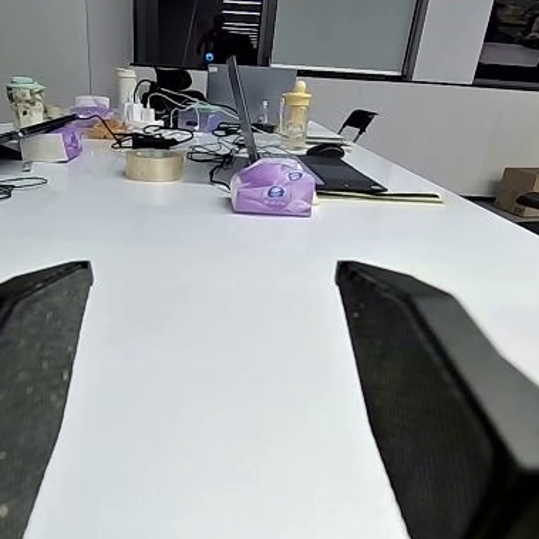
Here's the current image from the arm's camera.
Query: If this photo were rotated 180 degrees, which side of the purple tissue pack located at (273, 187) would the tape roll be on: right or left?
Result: right
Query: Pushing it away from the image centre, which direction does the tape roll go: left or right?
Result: left
